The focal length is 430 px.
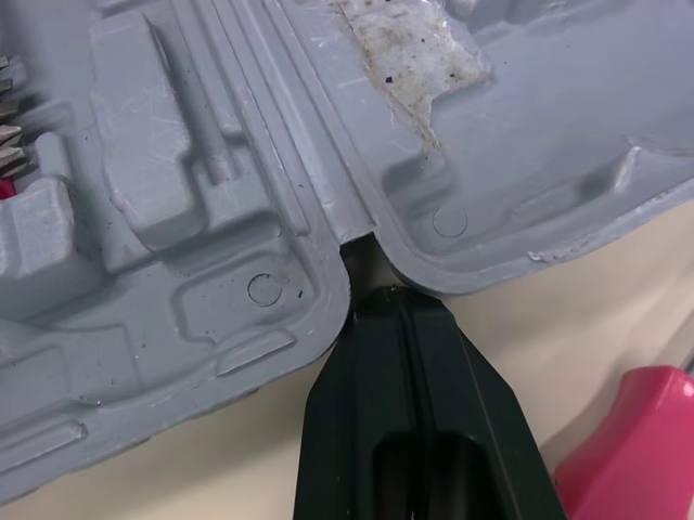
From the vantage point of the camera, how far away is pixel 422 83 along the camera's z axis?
113 millimetres

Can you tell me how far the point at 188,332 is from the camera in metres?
0.096

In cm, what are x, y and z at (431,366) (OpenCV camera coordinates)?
(1.3, 1.6, 6.5)

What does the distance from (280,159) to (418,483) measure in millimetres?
67

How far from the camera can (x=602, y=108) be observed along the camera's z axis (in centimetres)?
11.2

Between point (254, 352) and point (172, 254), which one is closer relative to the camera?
point (254, 352)

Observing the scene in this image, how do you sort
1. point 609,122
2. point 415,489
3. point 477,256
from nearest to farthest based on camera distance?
point 415,489 → point 477,256 → point 609,122

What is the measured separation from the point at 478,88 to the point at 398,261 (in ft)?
0.209

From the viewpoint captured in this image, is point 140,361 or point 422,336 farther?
point 140,361

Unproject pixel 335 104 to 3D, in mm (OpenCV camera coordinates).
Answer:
(-3, -36, 97)

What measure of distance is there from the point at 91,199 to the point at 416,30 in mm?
96

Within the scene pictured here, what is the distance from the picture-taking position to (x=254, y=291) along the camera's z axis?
0.099m

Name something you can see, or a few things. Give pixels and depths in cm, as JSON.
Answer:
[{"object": "pink handle", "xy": [640, 433], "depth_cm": 8.5}]

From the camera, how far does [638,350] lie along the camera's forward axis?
106 mm

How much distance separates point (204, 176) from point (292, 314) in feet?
0.127

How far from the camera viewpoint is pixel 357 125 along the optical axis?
96 mm

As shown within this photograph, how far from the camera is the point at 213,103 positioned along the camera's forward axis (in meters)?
0.102

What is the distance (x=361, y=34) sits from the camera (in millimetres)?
117
